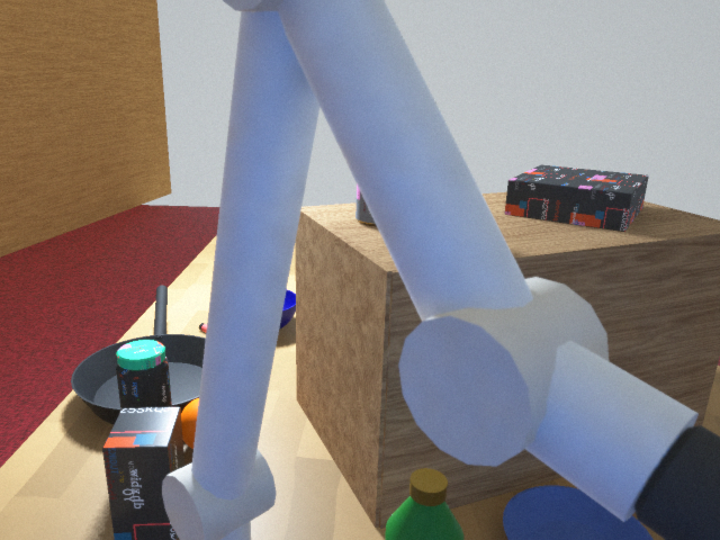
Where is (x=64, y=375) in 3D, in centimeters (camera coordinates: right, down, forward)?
(-125.6, 44.7, 245.9)

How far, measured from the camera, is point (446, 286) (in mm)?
248

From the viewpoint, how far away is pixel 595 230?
28.98 inches

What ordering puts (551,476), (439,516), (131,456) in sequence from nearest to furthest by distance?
(439,516), (131,456), (551,476)

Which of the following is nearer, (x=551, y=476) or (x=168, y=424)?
(x=168, y=424)

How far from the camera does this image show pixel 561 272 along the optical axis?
0.652 m

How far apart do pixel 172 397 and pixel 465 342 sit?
0.757 metres

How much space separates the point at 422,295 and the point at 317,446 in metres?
0.597

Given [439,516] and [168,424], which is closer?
[439,516]

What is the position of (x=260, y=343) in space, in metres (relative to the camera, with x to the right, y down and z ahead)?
(-0.065, 0.048, 0.382)

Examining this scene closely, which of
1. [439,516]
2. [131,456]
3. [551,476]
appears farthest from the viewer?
[551,476]

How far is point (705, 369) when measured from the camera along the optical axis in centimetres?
81.2

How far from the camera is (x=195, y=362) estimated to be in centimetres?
99.4

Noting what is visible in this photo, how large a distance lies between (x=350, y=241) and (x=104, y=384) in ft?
1.715

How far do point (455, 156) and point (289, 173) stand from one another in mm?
104

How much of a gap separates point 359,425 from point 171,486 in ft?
0.856

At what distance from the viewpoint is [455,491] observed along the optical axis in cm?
69.2

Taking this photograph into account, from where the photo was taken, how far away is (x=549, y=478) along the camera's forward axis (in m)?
0.753

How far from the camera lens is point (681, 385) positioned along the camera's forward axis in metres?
0.801

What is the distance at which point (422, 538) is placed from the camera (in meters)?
0.471

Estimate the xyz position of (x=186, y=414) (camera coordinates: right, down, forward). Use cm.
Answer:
(-22.6, 18.8, 75.9)

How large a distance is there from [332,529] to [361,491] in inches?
2.18
